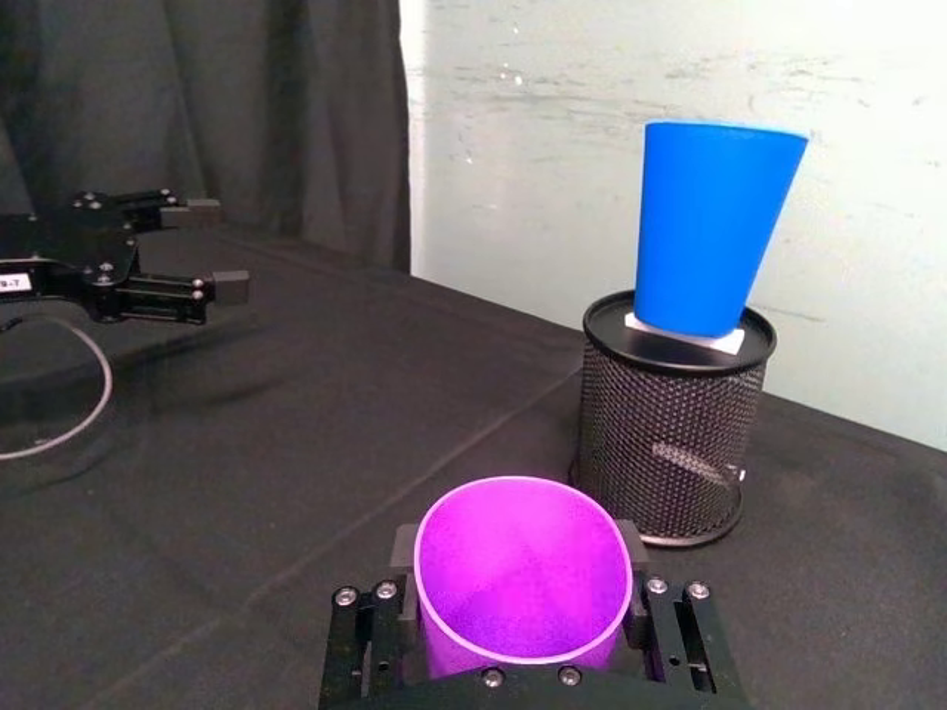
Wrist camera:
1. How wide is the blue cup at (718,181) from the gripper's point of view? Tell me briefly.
About 4.9 cm, judging by the image.
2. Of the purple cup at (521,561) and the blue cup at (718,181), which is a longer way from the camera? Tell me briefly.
It would be the blue cup.
